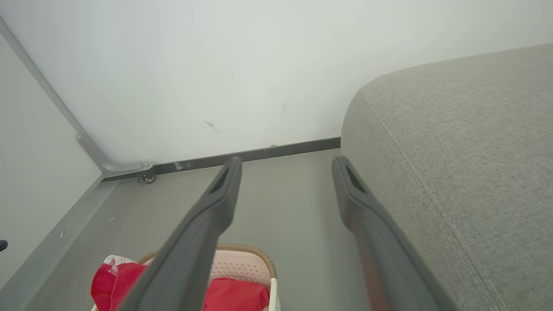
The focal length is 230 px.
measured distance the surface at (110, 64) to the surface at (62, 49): 14.9cm
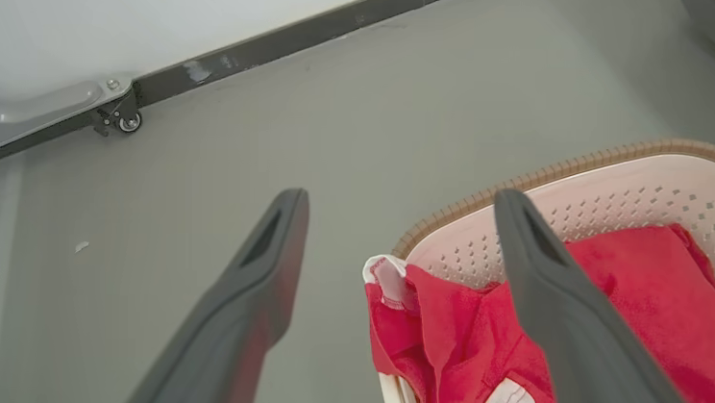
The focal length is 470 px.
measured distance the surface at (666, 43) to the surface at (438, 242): 48.5cm
